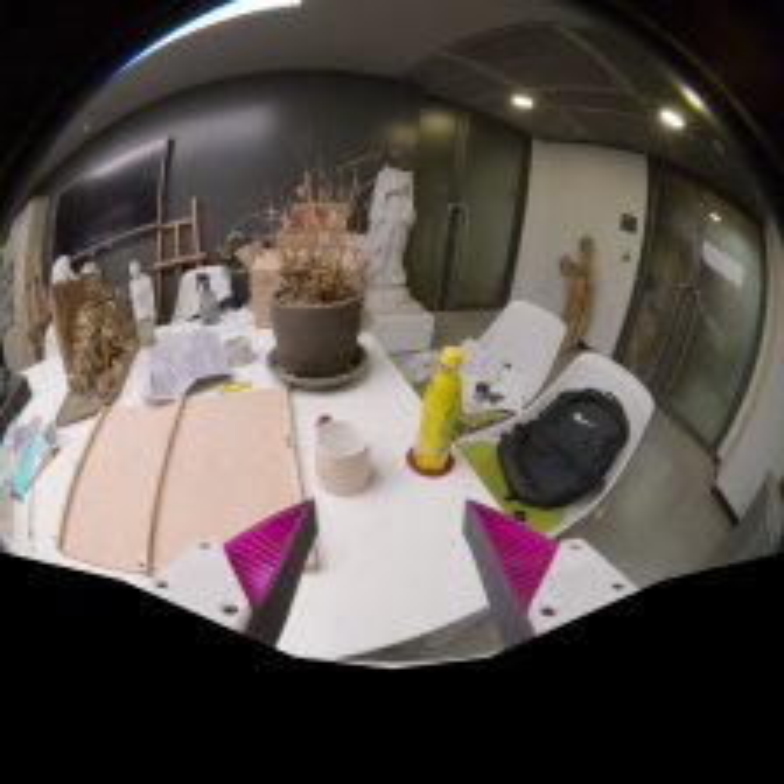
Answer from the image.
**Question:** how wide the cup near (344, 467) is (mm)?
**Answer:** 79 mm

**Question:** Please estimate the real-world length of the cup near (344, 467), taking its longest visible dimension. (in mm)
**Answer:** 121 mm

